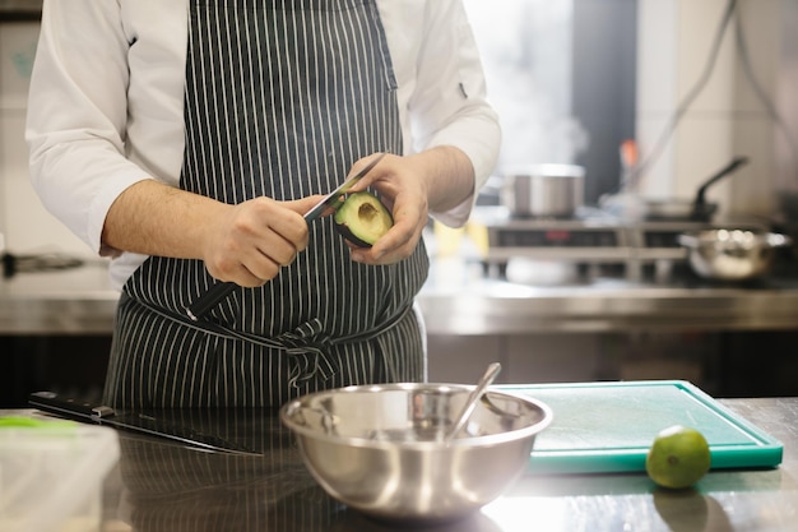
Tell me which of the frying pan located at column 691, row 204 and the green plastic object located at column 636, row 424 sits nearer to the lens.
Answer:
green plastic object
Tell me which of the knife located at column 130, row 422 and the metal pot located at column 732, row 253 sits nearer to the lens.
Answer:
knife
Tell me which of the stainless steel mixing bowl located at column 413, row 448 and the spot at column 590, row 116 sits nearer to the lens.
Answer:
stainless steel mixing bowl located at column 413, row 448
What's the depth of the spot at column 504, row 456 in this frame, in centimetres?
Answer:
142.2
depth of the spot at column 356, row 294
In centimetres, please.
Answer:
197.5
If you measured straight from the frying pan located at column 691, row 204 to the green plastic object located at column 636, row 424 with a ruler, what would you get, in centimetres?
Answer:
164.3
